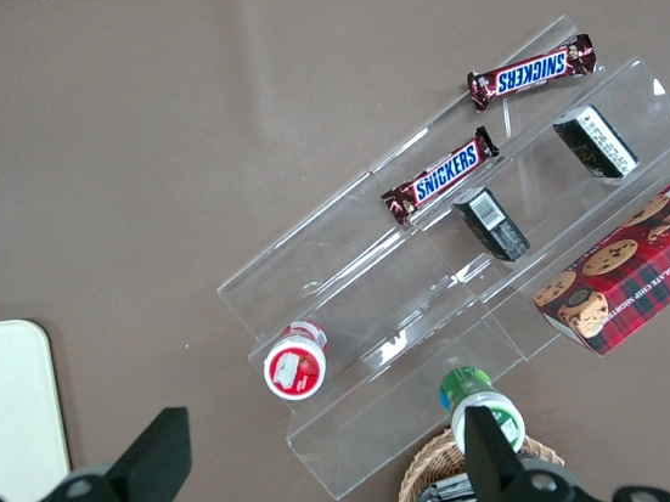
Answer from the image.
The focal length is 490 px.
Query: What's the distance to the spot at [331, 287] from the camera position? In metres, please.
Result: 0.587 metres
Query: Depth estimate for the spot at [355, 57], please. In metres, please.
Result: 0.567 metres
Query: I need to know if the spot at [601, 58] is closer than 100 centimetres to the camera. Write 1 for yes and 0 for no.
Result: 1
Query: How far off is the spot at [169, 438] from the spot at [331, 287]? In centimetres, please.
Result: 46.0 centimetres
